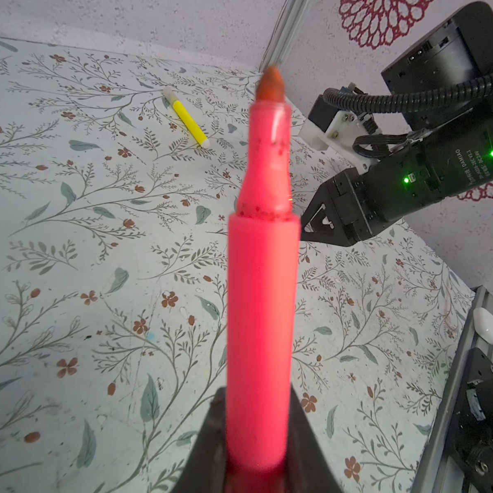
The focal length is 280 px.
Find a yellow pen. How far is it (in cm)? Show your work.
Pixel: (169, 95)
Edges: (164, 87), (208, 148)
Apparent size = √((208 − 164)² + (148 − 87)²) = 75 px
Real size ≈ 13.1 cm
Distance from the camera = focal length × real size / apparent size = 280 × 13.1 / 75 = 48.9 cm
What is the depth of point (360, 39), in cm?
62.9
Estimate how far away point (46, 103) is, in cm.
34.9
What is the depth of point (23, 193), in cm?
27.0
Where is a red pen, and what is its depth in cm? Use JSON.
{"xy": [262, 223], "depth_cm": 5.3}
